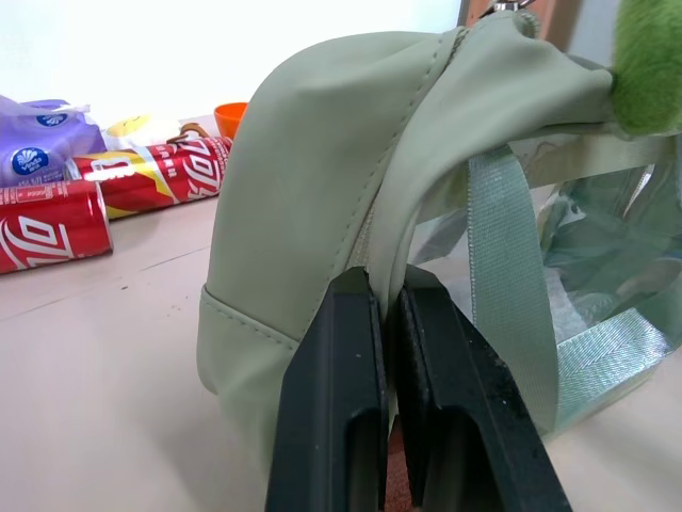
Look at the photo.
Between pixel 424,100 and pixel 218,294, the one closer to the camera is pixel 424,100.
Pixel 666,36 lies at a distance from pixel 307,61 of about 8.8 centimeters.
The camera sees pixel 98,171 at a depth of 33.2 centimeters.
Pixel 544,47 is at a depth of 10.3 centimeters.
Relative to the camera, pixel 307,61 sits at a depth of 11.5 centimeters.
